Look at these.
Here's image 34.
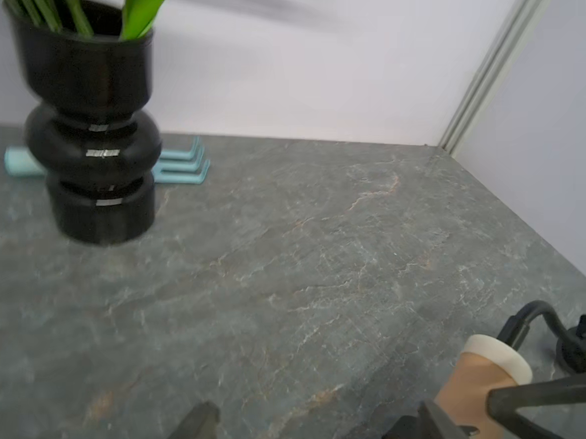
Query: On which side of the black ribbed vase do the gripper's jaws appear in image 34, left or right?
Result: right
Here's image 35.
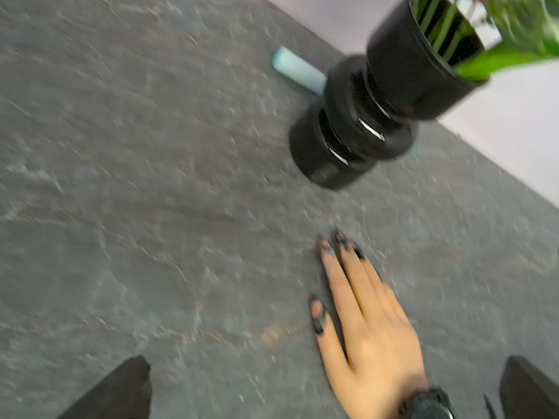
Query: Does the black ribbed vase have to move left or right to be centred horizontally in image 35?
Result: left
